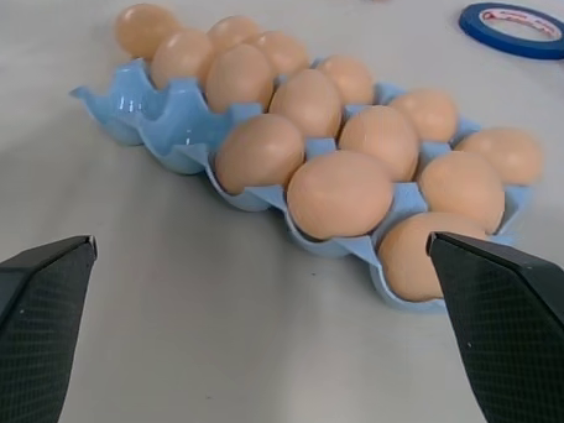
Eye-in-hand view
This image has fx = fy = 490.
Prompt: Hey, how wide's the egg at (x=339, y=196) (centimetres)?
Response: 4.8

